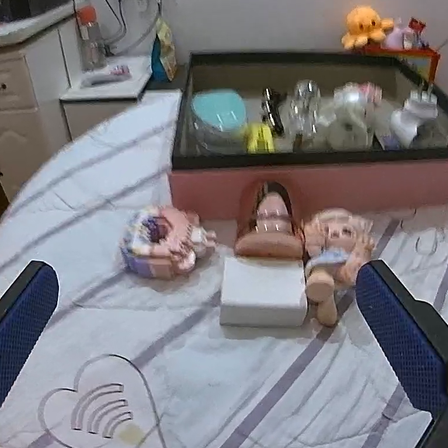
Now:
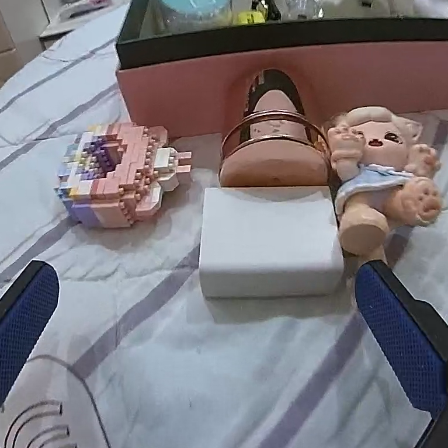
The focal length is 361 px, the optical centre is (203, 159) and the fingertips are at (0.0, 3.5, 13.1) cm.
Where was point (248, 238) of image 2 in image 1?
[251, 287]
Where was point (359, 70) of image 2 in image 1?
[335, 182]
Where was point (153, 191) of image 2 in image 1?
[190, 256]
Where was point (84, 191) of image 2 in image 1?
[145, 251]
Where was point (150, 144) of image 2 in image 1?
[189, 225]
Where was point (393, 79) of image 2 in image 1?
[360, 188]
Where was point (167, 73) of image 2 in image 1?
[202, 177]
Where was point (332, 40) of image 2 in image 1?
[317, 162]
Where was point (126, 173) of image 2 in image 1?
[173, 243]
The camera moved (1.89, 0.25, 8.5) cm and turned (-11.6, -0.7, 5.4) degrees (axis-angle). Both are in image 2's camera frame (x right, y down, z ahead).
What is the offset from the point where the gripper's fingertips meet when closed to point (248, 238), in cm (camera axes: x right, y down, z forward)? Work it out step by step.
Match in image 1: (251, 287)
Lens distortion: too large to triangulate
Estimated depth ≈ 11.5 cm
Right of the camera = (x - centre x) * depth / focal length = (248 - 203) * 11.5 / 361 = 1.4 cm
Down from the camera = (y - centre y) * depth / focal length = (238 - 159) * 11.5 / 361 = 2.5 cm
Offset = (right, down, depth) - fingertips = (1.4, 2.5, 11.5) - (0.0, 3.5, 13.1) = (1.4, -1.0, -1.6) cm
Would the fingertips close on that exact spot? maybe
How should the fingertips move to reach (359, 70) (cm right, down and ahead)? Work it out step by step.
Match in image 1: (335, 182)
Lens distortion: too large to triangulate
Estimated depth ≈ 16.8 cm
Right of the camera ≈ 8.0 cm
Down from the camera ≈ -4.6 cm
Offset = (right, down, depth) - fingertips = (8.0, -4.6, 16.8) - (0.0, 3.5, 13.1) = (8.0, -8.1, 3.7) cm
Would the fingertips close on that exact spot? no
